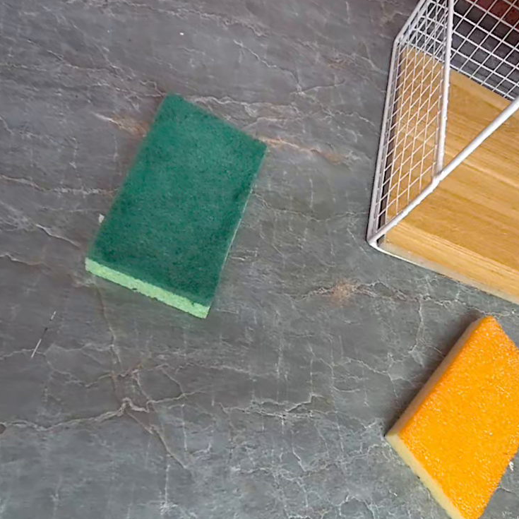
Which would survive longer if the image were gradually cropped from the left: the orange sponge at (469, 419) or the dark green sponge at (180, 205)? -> the orange sponge
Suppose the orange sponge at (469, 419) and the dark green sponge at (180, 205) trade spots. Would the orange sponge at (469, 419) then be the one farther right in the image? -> no
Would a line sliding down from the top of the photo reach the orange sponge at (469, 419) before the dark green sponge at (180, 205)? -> no
